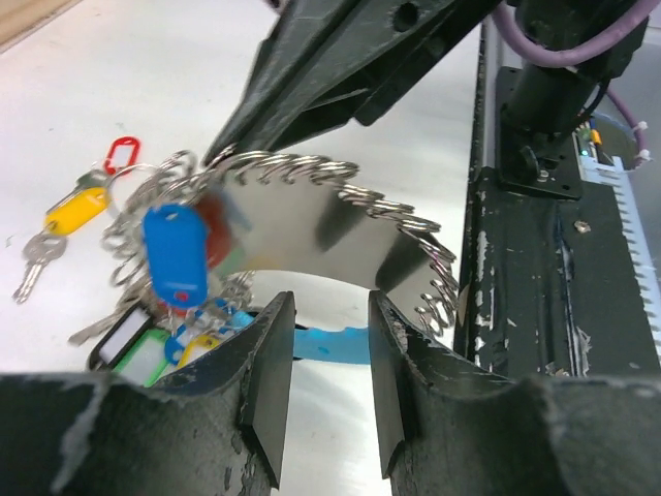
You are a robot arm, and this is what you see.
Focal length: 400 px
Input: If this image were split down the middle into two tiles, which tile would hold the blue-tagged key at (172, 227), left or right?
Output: left
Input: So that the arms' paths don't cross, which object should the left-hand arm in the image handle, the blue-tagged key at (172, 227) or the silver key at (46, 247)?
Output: the silver key
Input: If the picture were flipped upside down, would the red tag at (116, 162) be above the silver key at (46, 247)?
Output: no
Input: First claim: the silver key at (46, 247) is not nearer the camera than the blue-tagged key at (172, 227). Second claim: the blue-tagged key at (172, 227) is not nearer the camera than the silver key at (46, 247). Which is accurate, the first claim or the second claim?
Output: the first claim
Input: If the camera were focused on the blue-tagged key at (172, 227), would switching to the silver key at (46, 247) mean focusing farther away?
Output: yes
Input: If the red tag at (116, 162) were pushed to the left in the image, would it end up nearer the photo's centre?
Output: no
